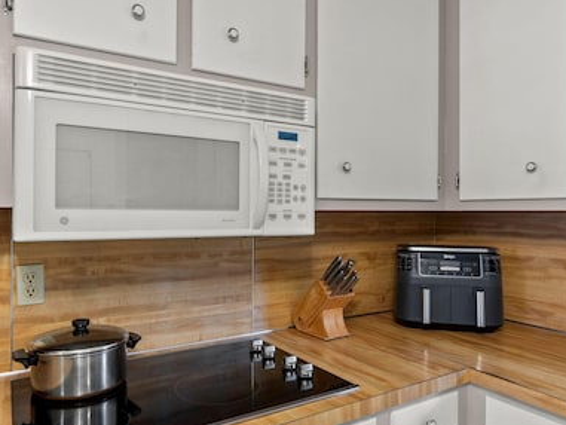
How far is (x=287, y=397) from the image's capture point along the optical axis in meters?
1.08

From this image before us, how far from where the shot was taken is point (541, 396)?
1.14 meters

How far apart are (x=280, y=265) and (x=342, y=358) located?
17.6 inches

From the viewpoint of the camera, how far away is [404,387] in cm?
116

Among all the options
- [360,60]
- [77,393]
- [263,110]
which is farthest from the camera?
[360,60]

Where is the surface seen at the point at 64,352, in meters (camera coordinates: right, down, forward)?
(-0.48, 0.31, 0.99)

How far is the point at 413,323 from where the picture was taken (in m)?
1.72

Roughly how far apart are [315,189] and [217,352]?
60 centimetres

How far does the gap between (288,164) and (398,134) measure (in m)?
0.49

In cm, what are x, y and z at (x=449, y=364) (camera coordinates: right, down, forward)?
(48, 44, 133)

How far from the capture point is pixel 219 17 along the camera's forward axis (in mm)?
1216

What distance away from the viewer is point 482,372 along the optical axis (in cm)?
128

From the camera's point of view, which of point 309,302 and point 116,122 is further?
point 309,302

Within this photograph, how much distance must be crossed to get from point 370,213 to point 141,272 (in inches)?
38.9

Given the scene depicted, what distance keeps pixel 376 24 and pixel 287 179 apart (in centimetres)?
65

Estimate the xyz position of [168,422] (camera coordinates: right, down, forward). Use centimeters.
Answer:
(-24, 45, 95)

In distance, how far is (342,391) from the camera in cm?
111

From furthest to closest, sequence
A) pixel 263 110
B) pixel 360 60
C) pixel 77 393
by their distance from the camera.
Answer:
pixel 360 60 → pixel 263 110 → pixel 77 393

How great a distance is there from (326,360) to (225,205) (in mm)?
565

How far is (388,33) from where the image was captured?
1550 millimetres

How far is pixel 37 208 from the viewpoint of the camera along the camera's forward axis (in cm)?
93

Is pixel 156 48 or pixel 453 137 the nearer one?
pixel 156 48

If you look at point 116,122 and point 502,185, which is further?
point 502,185
